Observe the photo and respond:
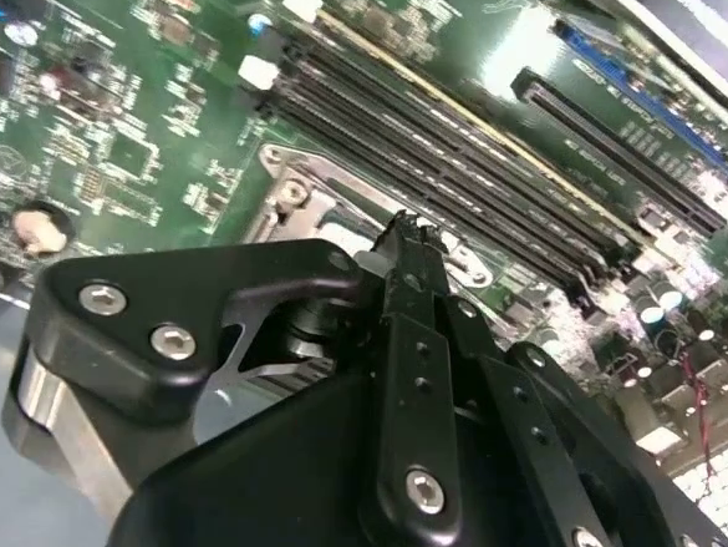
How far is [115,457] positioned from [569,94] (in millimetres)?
159

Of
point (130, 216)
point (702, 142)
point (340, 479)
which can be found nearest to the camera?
point (340, 479)

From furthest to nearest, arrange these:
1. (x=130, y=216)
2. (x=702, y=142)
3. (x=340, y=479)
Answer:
(x=130, y=216), (x=702, y=142), (x=340, y=479)

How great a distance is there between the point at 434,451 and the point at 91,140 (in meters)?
0.17

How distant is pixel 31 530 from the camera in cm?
16.5

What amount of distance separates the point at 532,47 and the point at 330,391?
0.418 feet

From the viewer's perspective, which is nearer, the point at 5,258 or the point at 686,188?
the point at 686,188

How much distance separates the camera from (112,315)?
0.229 ft

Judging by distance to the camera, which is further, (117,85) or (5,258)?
(5,258)

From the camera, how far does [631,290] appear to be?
180mm

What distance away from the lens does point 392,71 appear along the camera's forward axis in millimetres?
155

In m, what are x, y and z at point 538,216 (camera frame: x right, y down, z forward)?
(0.065, -0.021, 0.182)

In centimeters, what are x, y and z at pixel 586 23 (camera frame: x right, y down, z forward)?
(4.8, -5.4, 10.5)

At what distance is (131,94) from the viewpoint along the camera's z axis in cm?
17.0

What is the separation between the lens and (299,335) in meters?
0.11

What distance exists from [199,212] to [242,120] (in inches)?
1.68

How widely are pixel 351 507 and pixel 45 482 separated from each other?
0.17 metres

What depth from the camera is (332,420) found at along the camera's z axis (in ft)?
0.25

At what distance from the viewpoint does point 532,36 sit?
149 mm

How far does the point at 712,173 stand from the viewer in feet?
0.55

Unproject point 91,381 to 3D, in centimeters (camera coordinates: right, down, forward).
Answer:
(-3.7, 1.5, 6.8)

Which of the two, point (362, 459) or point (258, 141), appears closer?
point (362, 459)

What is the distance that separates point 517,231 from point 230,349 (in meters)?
0.13
